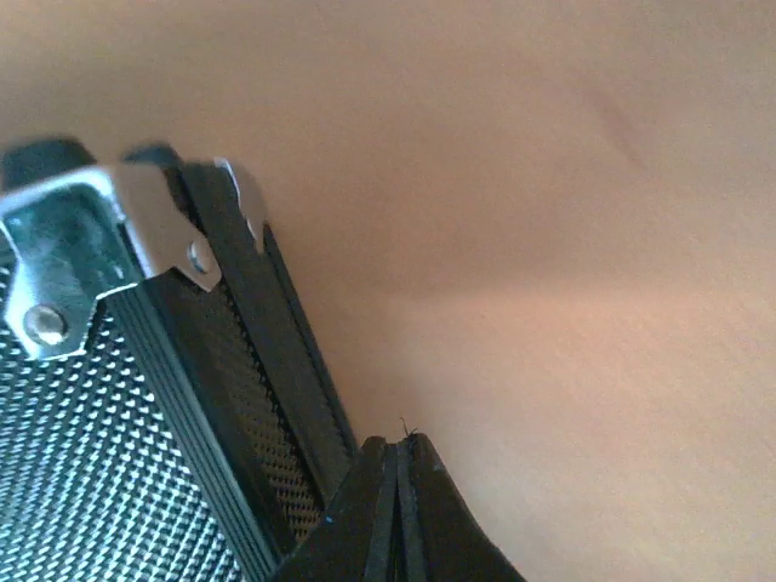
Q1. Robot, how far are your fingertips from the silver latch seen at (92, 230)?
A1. 0.067 meters

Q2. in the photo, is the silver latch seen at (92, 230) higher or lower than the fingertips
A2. higher

